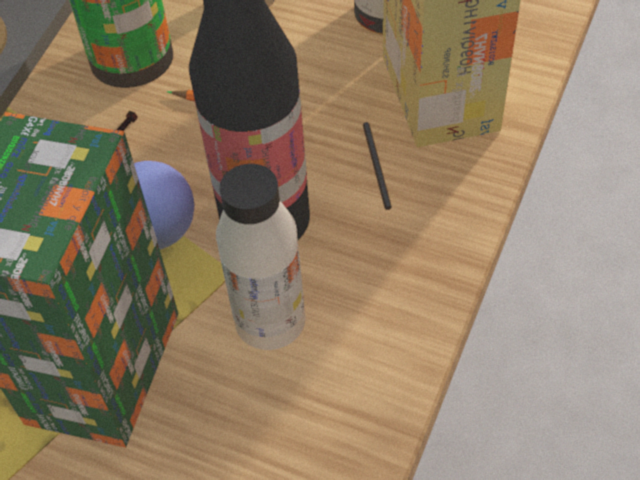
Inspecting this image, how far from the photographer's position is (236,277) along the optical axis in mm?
536

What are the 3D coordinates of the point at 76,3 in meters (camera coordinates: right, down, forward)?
(-0.167, -0.162, 0.677)

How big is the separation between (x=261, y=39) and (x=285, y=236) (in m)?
0.10

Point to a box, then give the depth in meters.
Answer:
[77, 280], 0.452 meters

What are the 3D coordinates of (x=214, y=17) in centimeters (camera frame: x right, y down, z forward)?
(-5.3, -11.3, 50.0)

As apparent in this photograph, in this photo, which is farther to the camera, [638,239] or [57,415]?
[638,239]

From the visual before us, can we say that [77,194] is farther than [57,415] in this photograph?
No

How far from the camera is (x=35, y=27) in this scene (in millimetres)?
752

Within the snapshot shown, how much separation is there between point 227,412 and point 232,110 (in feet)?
0.57

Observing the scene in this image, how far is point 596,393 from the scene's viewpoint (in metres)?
1.23

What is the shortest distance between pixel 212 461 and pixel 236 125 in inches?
7.38

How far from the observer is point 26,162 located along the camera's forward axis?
0.47 meters

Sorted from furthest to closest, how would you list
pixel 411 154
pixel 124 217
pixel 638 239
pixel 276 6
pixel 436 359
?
pixel 638 239 → pixel 276 6 → pixel 411 154 → pixel 436 359 → pixel 124 217

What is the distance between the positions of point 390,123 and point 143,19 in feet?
0.62

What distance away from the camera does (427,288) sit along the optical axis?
614 mm

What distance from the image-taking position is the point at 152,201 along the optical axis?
597 mm

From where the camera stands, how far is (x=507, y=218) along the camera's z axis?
0.65 metres

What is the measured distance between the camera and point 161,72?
73.6cm
